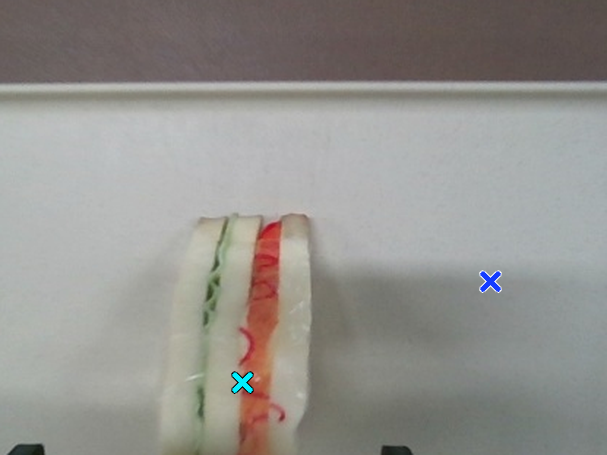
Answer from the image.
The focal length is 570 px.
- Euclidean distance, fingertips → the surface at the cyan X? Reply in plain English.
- The gap is 29 millimeters.
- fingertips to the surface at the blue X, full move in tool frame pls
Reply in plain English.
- Head 109 millimeters to the right, 36 millimeters up and 79 millimeters forward.
